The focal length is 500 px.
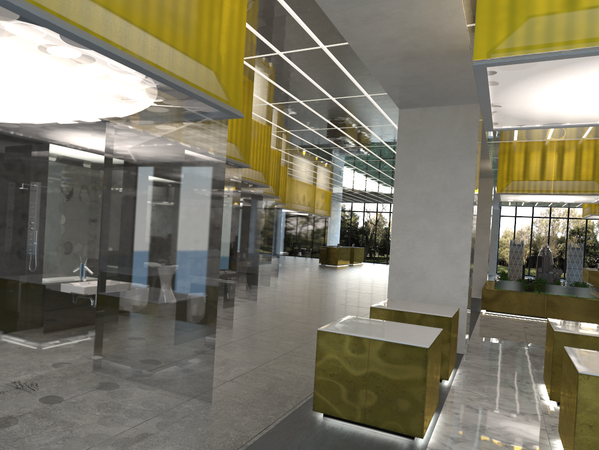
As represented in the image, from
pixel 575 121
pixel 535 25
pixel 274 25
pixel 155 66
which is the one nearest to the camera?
pixel 155 66

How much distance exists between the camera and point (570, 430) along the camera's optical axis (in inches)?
238

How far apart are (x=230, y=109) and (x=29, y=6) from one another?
127 inches

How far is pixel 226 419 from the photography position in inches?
242

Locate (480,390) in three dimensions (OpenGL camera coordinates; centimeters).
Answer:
(282, -268, -904)

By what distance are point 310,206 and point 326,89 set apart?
2355 cm

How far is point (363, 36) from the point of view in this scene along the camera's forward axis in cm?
805

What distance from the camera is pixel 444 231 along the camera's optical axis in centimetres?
1210

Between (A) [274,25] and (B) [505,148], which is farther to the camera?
(B) [505,148]

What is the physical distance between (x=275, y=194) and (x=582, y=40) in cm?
1703

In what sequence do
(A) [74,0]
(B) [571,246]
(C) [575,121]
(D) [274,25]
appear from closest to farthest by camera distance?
(A) [74,0] < (C) [575,121] < (D) [274,25] < (B) [571,246]

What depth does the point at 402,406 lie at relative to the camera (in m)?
6.27

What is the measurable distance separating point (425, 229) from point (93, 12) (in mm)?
9504

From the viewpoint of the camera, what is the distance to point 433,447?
20.5 feet

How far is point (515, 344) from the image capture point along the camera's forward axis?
13699 millimetres

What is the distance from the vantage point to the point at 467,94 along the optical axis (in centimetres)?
1127

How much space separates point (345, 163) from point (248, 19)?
17189mm

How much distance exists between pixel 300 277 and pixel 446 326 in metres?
19.8

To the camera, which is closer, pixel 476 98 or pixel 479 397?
pixel 479 397

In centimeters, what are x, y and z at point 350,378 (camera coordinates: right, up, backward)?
(59, -189, -648)

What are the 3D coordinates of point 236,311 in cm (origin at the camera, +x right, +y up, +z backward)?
(-181, -251, -1460)

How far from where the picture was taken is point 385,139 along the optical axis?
19214 mm
